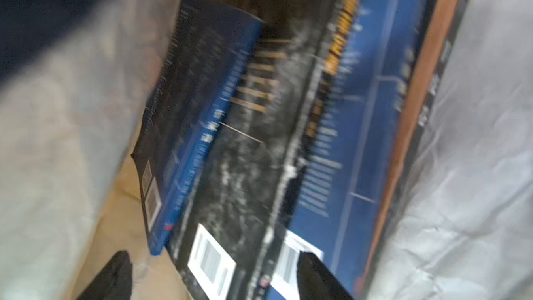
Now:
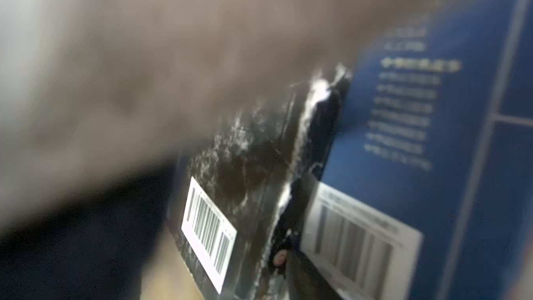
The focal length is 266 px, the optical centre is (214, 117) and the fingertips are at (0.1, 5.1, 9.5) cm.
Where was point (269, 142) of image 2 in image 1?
[260, 200]
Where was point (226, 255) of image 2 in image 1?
[225, 282]
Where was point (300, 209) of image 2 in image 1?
[272, 248]
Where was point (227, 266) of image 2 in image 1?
[227, 290]
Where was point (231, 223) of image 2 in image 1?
[231, 257]
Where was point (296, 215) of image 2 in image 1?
[273, 249]
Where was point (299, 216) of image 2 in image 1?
[275, 250]
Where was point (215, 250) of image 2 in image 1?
[216, 279]
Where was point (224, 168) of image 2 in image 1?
[227, 217]
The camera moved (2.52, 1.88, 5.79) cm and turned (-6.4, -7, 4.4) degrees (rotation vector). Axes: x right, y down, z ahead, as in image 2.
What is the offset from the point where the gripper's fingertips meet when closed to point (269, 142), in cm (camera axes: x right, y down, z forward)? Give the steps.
In image 1: (260, 200)
Lens distortion: small, but non-square pixels can throw off triangulation
Estimated depth ≈ 9.4 cm
Right of the camera = (x − centre x) × depth / focal length = (269 − 214) × 9.4 / 266 = 1.9 cm
Down from the camera = (y − centre y) × depth / focal length = (142 − 117) × 9.4 / 266 = 0.9 cm
From the fingertips = (right, down, depth) − fingertips = (1.9, 0.9, 9.4) − (0.1, 5.1, 9.5) = (1.8, -4.2, -0.1) cm
Between the fingers? no
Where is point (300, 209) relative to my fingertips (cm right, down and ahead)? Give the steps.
In image 1: (272, 248)
Lens distortion: small
With the camera's turn undone = (272, 248) rotated by (6.4, 7, -4.4) degrees = (312, 211)
Disparity in x = 312 − 300 = 12 px
Pixels from centre = 312 − 214 = 98 px
Depth = (focal length × move right − pixels from centre × move ahead) / disparity = (266 × 2.52 − 98 × 5.79) / 12 = (670.32 − 567.42) / 12 = 102.9 / 12 = 8.6 cm
Right of the camera ≈ 2.8 cm
Down from the camera ≈ 2.8 cm
From the fingertips = (right, down, depth) − fingertips = (2.8, 2.8, 8.6) − (0.1, 5.1, 9.5) = (2.7, -2.3, -0.9) cm
Between the fingers? no
